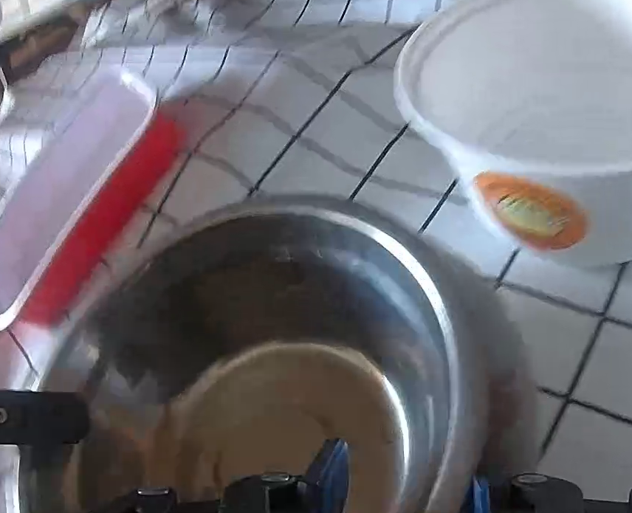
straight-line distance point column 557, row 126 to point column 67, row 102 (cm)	43
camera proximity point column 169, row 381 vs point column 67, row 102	point column 169, row 381
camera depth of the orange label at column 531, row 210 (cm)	20
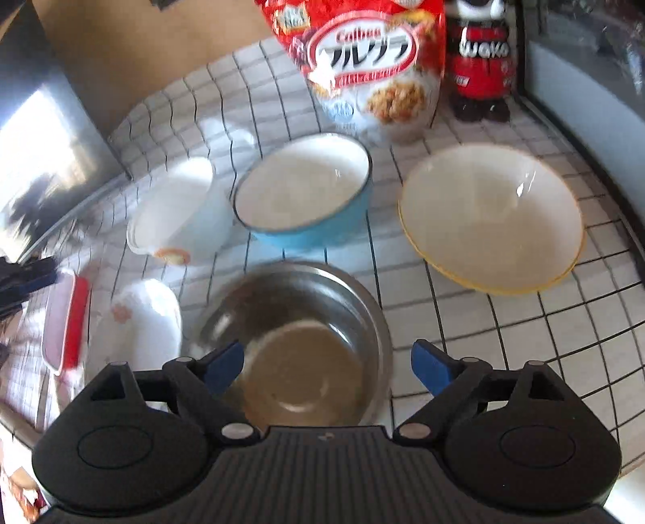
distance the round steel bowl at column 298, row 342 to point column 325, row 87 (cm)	32
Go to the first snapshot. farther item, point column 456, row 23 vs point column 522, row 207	point column 456, row 23
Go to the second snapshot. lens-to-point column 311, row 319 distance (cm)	25
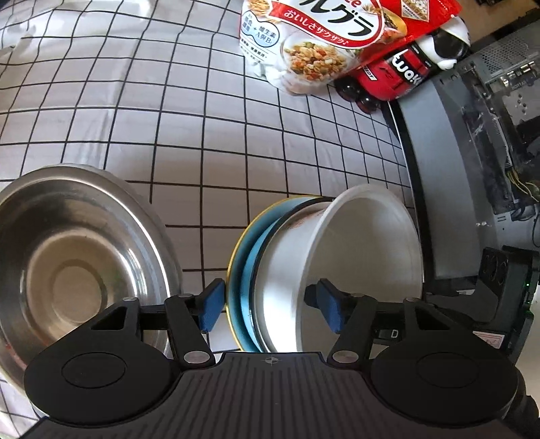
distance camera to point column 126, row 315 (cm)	7
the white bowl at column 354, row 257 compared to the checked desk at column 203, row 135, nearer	white bowl
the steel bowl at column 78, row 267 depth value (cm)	16
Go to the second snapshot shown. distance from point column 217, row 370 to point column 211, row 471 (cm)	7
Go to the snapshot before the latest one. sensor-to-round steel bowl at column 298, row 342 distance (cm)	25
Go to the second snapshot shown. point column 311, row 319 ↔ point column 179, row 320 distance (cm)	13
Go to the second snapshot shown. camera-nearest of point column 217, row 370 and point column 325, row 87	point column 217, row 370
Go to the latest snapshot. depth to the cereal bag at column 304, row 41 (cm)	24
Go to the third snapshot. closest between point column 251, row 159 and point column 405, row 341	point column 405, row 341
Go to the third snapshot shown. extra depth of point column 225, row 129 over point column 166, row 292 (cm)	11
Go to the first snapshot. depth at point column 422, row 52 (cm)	24
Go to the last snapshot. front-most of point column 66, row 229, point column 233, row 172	point column 66, row 229
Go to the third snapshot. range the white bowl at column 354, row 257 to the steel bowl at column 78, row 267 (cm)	23
